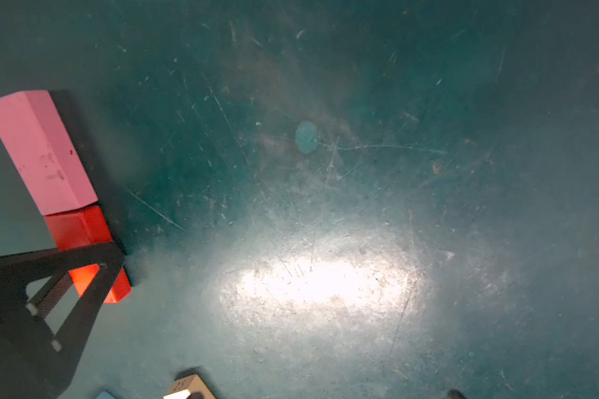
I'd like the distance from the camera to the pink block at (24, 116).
6.6 in.

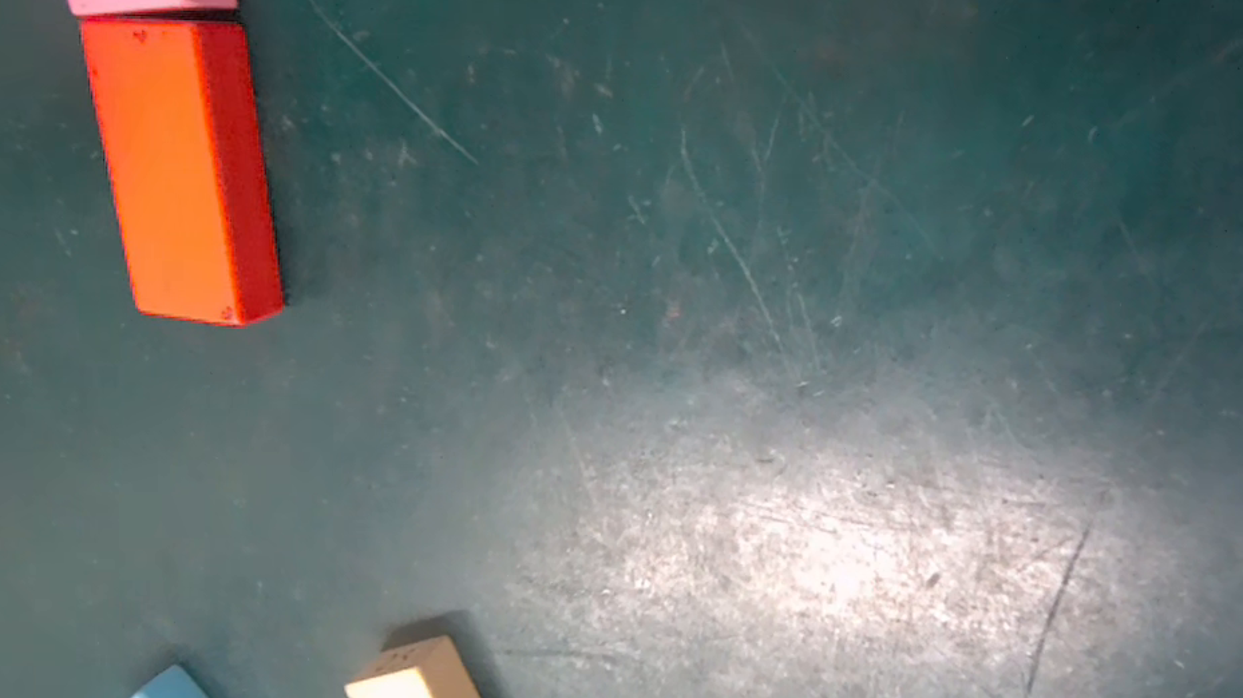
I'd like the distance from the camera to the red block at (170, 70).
7.3 in.

